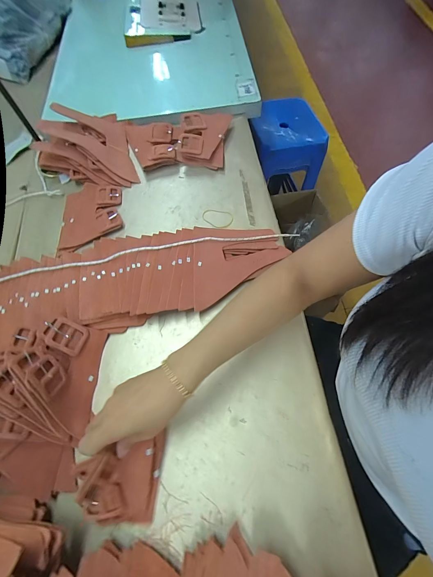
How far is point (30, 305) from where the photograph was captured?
458 mm

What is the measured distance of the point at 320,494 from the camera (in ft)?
1.147

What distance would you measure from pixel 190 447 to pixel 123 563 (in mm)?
139

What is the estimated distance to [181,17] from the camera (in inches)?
31.22

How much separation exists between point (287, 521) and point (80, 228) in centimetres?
58.3

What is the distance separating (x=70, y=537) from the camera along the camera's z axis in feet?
1.107

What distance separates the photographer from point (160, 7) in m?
0.784

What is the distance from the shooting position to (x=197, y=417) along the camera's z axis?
0.397 metres

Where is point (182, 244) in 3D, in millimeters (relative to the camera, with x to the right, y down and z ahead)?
(-61, -80, 487)

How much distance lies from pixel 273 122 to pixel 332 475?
3.363 feet

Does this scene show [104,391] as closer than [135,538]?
No

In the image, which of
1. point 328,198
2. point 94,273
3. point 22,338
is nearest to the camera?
point 22,338

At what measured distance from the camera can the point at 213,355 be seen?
1.044 feet

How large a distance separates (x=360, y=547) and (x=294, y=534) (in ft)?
0.266

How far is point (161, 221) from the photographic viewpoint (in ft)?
1.819

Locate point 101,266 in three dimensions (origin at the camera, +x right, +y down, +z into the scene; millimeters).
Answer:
(-209, -40, 492)

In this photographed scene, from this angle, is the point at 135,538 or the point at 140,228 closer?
the point at 135,538

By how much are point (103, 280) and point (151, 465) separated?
29.7 cm

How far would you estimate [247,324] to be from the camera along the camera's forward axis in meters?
0.333

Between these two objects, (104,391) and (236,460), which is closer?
(236,460)

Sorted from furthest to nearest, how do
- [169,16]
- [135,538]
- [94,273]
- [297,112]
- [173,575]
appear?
[297,112] → [169,16] → [94,273] → [135,538] → [173,575]

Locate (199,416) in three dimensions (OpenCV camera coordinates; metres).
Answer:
(-0.025, 0.187, 0.397)

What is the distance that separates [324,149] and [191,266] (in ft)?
2.494
